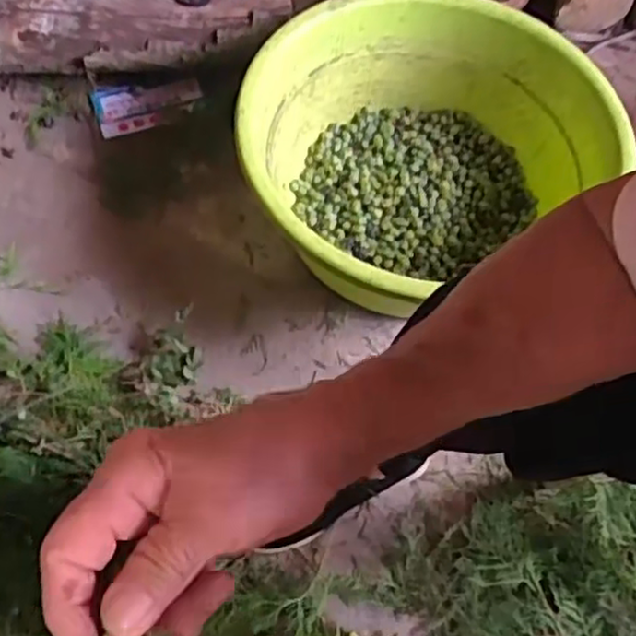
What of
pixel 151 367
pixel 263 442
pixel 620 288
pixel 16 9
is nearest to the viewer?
pixel 263 442

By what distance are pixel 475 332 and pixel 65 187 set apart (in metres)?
0.792

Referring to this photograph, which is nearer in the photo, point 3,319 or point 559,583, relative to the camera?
point 559,583

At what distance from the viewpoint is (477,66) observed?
93.7cm

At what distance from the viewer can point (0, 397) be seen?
80.9cm

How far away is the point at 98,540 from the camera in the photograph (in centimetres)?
25.2

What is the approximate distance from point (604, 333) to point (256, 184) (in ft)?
1.678

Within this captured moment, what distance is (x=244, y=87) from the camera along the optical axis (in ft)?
2.651

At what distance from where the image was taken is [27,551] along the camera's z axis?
27.00 inches

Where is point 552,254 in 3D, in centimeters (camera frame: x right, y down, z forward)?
(11.0, -3.0, 33.4)

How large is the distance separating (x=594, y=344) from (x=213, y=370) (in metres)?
0.579

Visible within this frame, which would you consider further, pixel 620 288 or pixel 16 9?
pixel 16 9

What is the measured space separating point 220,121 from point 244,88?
231 mm

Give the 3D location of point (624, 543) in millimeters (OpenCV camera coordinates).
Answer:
(324, 238, 759)

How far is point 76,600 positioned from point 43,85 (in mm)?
953

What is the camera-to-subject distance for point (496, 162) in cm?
96.1

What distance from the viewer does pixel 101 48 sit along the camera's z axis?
0.943m

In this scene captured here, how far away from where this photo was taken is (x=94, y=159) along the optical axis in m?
0.977

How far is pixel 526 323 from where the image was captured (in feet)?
1.041

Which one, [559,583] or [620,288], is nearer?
[620,288]

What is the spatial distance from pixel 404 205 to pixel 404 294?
0.244m

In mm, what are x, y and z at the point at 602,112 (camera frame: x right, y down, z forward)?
(316, -228, 788)

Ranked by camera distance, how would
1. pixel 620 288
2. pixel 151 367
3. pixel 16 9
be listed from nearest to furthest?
pixel 620 288
pixel 151 367
pixel 16 9
